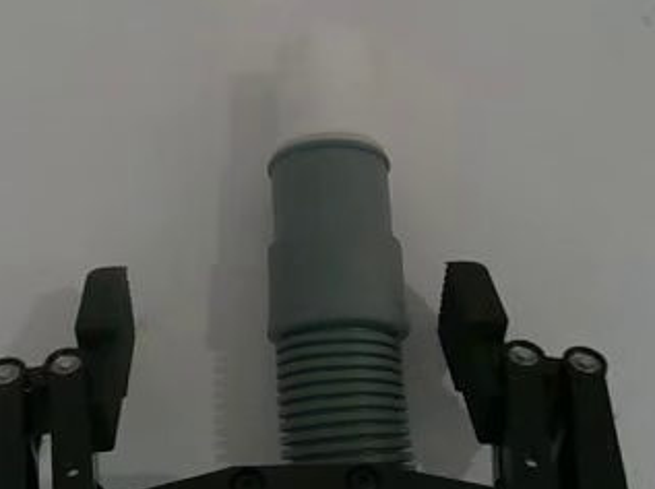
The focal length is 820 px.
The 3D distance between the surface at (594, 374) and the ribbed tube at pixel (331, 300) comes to 48 mm.
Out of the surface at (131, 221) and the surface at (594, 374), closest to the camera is the surface at (594, 374).
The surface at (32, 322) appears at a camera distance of 177 mm.
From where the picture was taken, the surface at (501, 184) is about 190 mm away.
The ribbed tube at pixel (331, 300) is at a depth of 156 mm.
